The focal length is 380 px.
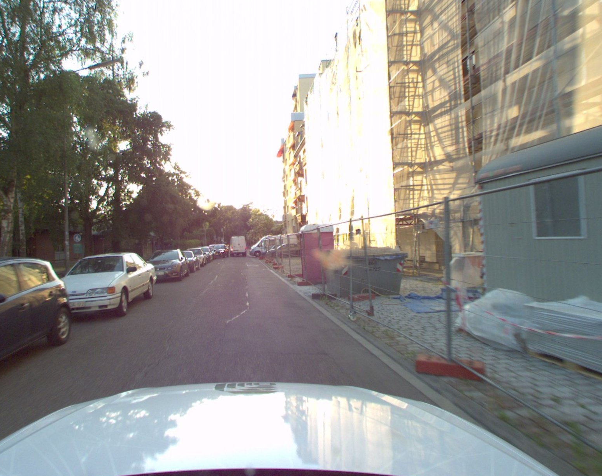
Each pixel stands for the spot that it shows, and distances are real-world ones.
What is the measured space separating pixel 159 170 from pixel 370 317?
2598 centimetres

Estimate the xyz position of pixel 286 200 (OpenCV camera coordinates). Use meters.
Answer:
(-3.28, -6.84, 70.19)

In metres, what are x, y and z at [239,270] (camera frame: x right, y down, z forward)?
(-3.89, 1.97, 22.72)

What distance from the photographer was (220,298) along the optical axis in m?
10.5

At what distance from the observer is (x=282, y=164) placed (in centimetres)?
7447

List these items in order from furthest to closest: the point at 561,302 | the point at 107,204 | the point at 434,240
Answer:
1. the point at 107,204
2. the point at 434,240
3. the point at 561,302

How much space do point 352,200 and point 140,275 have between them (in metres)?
17.7

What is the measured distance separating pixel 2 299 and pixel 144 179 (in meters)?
24.4

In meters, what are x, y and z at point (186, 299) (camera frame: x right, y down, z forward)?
(-3.27, 1.71, 10.21)

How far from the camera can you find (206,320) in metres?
7.29

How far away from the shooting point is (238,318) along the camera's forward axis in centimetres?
767

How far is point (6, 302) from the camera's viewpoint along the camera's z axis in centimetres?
406

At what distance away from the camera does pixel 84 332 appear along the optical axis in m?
6.31

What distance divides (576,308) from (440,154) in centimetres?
1059

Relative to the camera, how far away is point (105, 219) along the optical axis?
1106 inches

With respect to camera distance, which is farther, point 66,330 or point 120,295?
point 120,295

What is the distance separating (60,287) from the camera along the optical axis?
18.4 feet

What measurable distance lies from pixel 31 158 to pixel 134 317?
7.47 metres

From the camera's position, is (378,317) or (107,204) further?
(107,204)

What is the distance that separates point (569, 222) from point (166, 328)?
636 centimetres

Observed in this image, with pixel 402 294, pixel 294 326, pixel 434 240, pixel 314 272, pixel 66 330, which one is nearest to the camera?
pixel 66 330

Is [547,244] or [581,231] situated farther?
[547,244]

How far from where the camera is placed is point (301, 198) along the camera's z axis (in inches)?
1936
